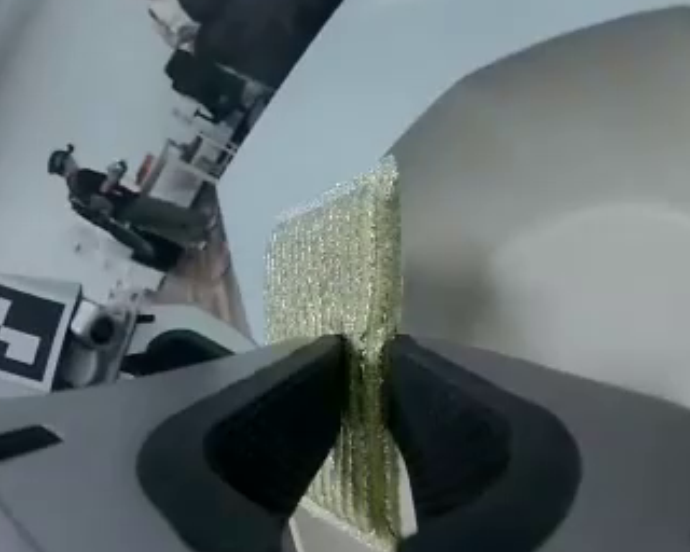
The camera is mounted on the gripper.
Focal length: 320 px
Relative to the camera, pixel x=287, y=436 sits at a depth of 9 centimetres.
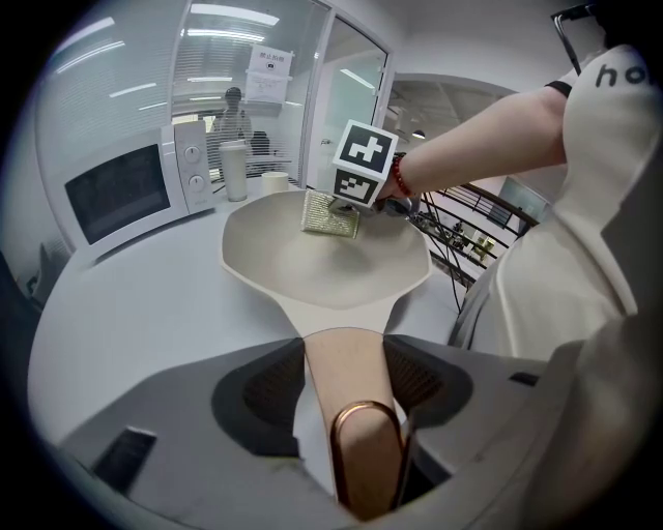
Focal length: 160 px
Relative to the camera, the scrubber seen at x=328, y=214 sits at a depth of 34 centimetres.
